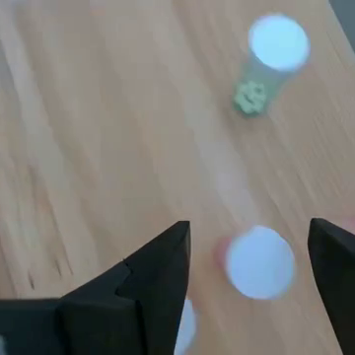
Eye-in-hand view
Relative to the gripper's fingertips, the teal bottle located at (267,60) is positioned 0 inches right, 2 inches up and 2 inches forward.
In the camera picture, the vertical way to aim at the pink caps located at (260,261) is down.
